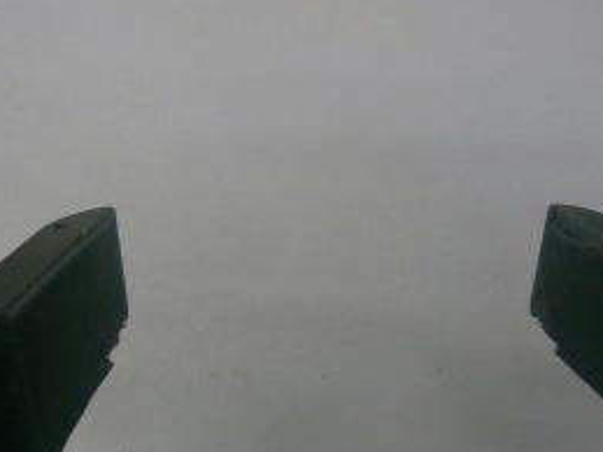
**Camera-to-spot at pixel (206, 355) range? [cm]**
13.3 centimetres

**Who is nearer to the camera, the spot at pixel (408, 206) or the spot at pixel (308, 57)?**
The spot at pixel (408, 206)

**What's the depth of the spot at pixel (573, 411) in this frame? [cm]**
11.8 centimetres

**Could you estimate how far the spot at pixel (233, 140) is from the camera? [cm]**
17.1 centimetres

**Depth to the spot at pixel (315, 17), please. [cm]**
20.1 centimetres

